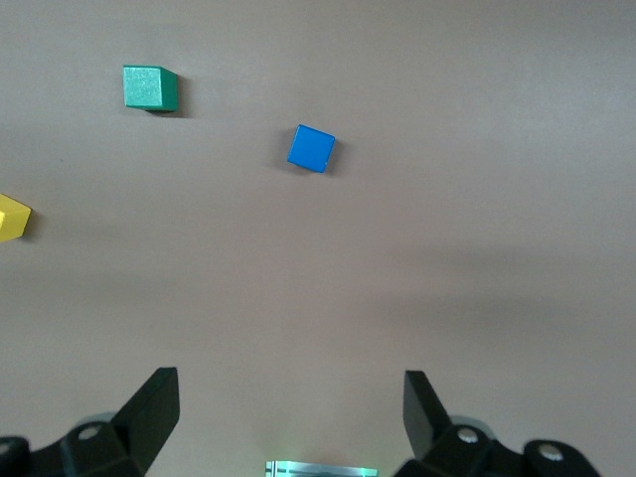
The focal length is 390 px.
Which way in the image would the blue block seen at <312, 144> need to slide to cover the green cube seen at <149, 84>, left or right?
Left.
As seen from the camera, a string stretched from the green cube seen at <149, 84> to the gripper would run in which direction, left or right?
Right.
